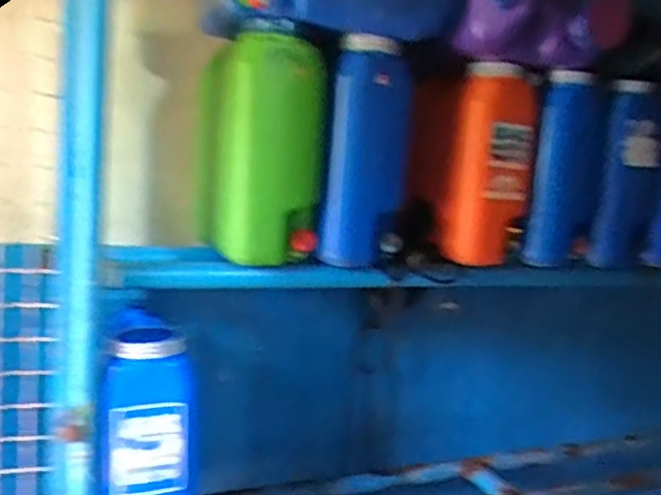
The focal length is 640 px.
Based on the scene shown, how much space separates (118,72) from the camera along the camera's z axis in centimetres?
134.8

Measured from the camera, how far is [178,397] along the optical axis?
1.11 m

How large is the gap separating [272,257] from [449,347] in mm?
705

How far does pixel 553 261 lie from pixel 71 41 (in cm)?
106.9

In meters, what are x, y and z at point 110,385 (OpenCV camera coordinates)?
(-0.364, 0.229, 1.062)

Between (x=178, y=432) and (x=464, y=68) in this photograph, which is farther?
(x=464, y=68)

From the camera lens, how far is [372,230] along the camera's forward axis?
47.70 inches

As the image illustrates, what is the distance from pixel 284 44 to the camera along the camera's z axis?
1096mm

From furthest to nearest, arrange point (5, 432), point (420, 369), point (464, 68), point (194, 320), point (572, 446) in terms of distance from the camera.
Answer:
point (572, 446) → point (420, 369) → point (194, 320) → point (464, 68) → point (5, 432)

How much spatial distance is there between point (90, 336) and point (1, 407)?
17.1cm

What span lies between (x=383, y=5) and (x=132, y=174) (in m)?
0.67

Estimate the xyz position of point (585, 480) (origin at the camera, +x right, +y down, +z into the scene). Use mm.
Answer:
(691, 629, 1738)

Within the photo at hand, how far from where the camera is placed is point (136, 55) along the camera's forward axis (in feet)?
4.37

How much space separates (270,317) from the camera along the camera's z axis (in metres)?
1.44

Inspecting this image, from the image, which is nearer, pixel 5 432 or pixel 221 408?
pixel 5 432

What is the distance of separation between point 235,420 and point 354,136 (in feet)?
2.48

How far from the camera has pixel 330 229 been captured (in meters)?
1.18

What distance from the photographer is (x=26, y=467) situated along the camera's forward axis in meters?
1.03

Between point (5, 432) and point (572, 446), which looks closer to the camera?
point (5, 432)

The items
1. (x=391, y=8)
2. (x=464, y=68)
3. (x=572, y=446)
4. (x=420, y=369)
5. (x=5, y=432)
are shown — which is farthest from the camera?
(x=572, y=446)

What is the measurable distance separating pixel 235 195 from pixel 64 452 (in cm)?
50.8

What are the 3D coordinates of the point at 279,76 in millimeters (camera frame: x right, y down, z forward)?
(-86, -293, 1099)

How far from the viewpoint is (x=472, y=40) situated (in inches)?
48.79
